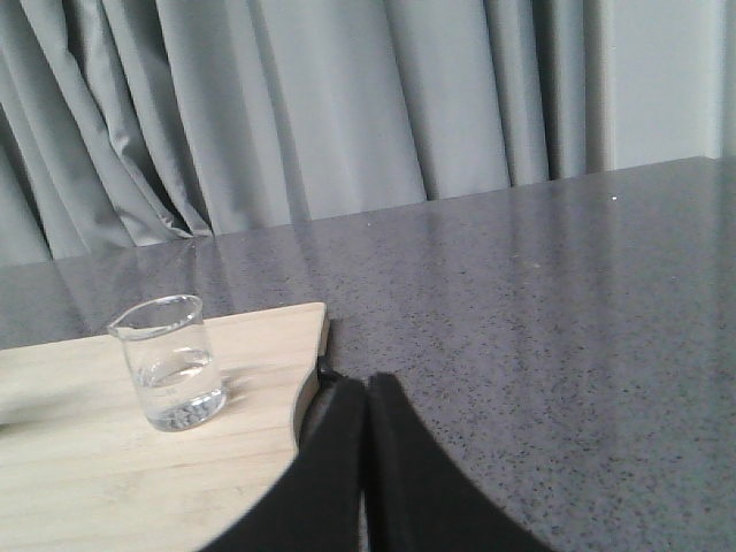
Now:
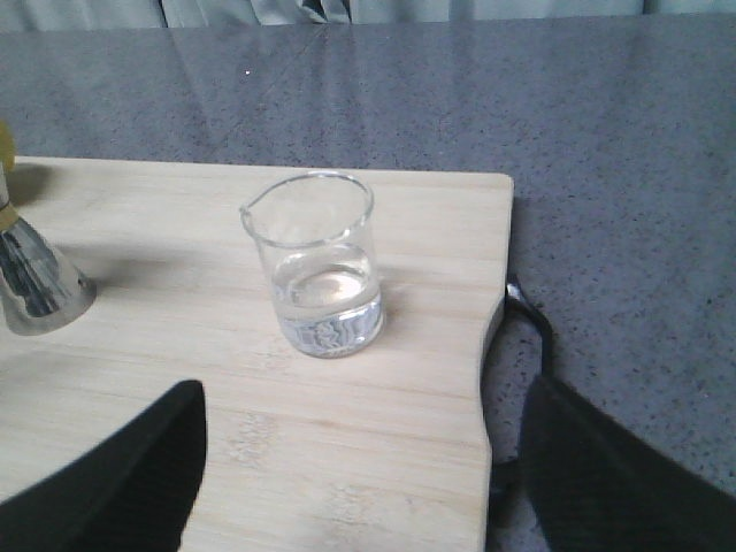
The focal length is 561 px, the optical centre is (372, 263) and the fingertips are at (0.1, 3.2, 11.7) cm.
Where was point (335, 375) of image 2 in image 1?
[188, 438]
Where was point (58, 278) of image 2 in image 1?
out of view
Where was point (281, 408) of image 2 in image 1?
[146, 466]
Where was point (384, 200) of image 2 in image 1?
[232, 332]
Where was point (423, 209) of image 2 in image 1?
[260, 332]
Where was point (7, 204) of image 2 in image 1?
out of view
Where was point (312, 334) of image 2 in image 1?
[169, 412]
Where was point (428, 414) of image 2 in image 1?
[255, 442]
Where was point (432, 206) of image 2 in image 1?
[267, 328]
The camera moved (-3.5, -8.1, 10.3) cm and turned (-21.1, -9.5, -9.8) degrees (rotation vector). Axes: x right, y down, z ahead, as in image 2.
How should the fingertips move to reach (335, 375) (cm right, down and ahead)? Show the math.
In image 1: (188, 438)
Lens distortion: small
With the camera's turn undone = (188, 438) rotated by (21.1, 9.5, 9.8) degrees = (284, 200)
Parallax in y = 200 - 375 = -175 px
Pixels from centre = 200 - 263 = -63 px
Depth = (focal length · move down - pixels from centre · move ahead) / parallax = (561 · (-8.1) - (-63) · 10.3) / (-175) = (-4544.1 - (-648.9)) / (-175) = -3895.2 / (-175) = 22.3 cm
Right of the camera = (x - centre x) · depth / focal length = (335 - 372) · 22.3 / 561 = -1.5 cm
Down from the camera = (y - centre y) · depth / focal length = (375 - 263) · 22.3 / 561 = 4.5 cm
From the fingertips = (right, down, depth) - fingertips = (-1.5, 4.5, 22.3) - (0.1, 3.2, 11.7) = (-1.6, 1.3, 10.6) cm
Between the fingers? no
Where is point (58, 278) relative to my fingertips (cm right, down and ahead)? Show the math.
In image 1: out of view, so can't triangulate
Depth by eye ≈ 25.8 cm
Right of the camera = (x - centre x) · depth / focal length = (58 - 372) · 25.8 / 561 = -14.4 cm
Down from the camera = (y - centre y) · depth / focal length = (278 - 263) · 25.8 / 561 = 0.7 cm
From the fingertips = (right, down, depth) - fingertips = (-14.4, 0.7, 25.8) - (0.1, 3.2, 11.7) = (-14.5, -2.5, 14.1) cm
Between the fingers? no
